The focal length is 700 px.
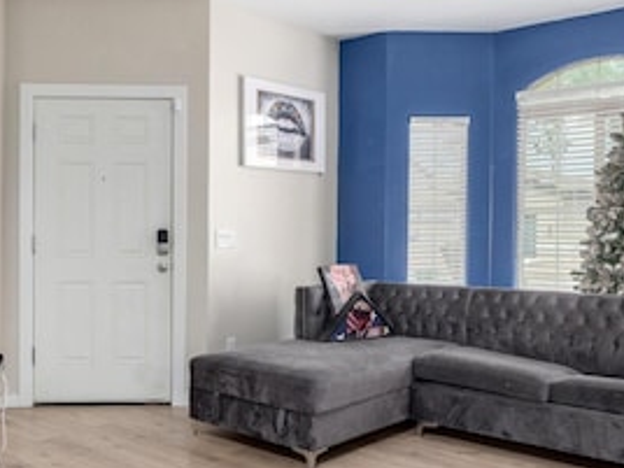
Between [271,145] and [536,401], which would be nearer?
[536,401]

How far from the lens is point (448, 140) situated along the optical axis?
5.72 meters

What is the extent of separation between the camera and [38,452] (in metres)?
3.64

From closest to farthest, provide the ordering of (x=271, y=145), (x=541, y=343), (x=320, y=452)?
(x=320, y=452) < (x=541, y=343) < (x=271, y=145)

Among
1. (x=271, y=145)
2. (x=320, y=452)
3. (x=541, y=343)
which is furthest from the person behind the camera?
(x=271, y=145)

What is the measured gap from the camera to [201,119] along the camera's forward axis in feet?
15.5

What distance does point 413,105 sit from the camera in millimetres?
5678

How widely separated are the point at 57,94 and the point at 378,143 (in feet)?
8.23

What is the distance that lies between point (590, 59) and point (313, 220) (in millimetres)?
2364

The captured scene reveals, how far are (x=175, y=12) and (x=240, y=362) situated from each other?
2.44 m

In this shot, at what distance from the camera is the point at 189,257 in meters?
4.72

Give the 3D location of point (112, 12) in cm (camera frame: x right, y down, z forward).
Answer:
(-136, -150, 466)

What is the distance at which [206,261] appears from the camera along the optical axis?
471 centimetres

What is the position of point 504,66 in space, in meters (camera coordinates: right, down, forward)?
(1.50, -1.33, 5.69)

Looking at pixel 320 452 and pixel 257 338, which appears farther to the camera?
pixel 257 338

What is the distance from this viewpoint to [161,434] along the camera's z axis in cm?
408

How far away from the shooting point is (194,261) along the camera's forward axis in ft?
15.5

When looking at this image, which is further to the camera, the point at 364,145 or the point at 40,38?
the point at 364,145

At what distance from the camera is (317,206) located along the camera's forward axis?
5760 mm

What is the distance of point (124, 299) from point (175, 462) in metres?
1.41

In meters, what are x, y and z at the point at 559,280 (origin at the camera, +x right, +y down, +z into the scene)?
(1.84, 0.35, 5.42)

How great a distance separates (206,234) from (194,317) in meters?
0.58

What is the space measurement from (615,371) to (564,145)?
190 centimetres
